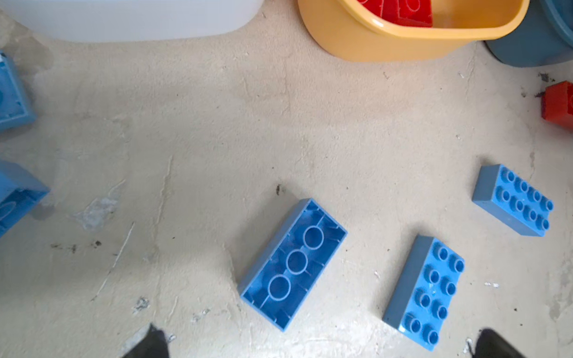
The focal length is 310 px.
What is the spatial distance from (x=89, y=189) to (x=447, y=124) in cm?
24.5

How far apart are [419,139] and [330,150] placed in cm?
7.5

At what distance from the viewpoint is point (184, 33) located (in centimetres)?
17.9

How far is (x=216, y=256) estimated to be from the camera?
0.628 ft

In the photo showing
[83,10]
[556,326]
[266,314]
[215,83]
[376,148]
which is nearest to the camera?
[83,10]

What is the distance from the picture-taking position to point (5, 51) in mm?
175

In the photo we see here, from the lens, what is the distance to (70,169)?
178 mm

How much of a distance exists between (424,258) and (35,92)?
243mm

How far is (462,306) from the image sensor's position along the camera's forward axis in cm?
23.1

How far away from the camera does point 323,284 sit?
0.206 meters

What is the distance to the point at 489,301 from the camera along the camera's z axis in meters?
0.238

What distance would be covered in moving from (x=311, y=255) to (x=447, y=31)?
0.146 meters

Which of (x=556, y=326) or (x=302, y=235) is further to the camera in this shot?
(x=556, y=326)

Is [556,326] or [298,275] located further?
[556,326]

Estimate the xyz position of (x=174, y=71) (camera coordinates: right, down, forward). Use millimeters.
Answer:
(-65, -60, 193)

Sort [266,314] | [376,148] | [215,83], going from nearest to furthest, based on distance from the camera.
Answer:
1. [266,314]
2. [215,83]
3. [376,148]

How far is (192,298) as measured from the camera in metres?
0.187

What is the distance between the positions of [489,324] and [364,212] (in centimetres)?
14.1

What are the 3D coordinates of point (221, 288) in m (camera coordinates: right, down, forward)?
(-0.037, 0.059, 0.191)

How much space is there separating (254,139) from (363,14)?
0.094m

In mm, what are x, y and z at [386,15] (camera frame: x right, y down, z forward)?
(69, -106, 206)

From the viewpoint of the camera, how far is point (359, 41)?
17.8 cm

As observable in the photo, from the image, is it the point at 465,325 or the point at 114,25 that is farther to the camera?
the point at 465,325
